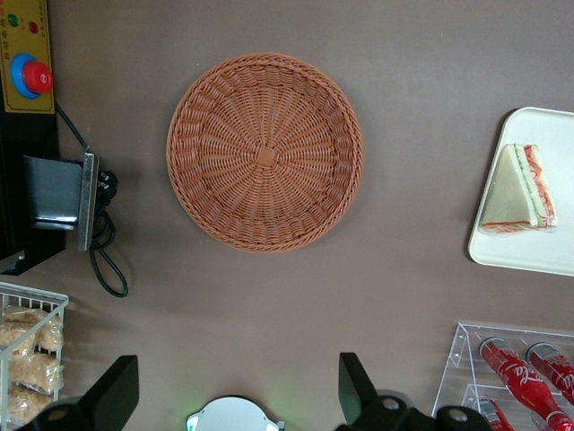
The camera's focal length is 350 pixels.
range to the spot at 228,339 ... 66.2 centimeters.
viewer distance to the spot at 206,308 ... 64.6 centimeters.
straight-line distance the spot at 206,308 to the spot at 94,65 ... 44.5 centimeters.
